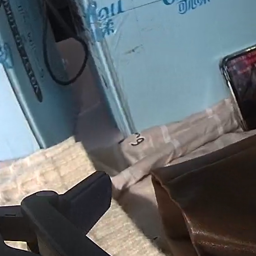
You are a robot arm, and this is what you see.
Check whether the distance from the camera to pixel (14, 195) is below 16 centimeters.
Nope
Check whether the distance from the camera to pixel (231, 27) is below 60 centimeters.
Yep
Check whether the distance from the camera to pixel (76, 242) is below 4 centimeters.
Nope
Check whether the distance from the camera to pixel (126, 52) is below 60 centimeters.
Yep
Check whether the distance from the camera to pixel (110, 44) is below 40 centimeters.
Yep
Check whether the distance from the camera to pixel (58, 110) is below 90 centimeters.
Yep
